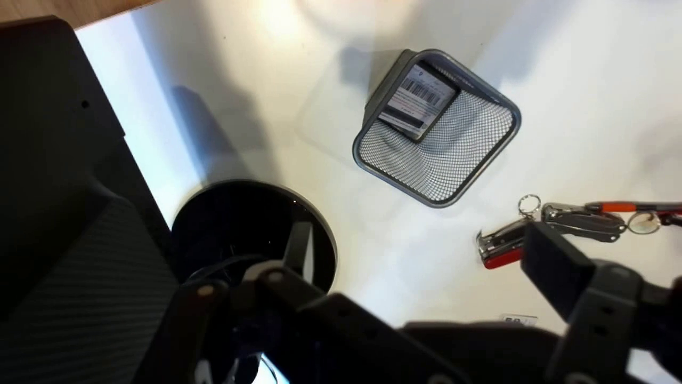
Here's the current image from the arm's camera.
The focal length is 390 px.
| the penholder seen at (439, 203) camera range (metres) | 0.32 |
| lens-to-round stand seen at (251, 224) distance (metres) | 0.44 |
| estimated depth of the card seen at (424, 99) (metres) | 0.36 |
| the spot at (621, 247) camera depth (metres) | 0.47 |
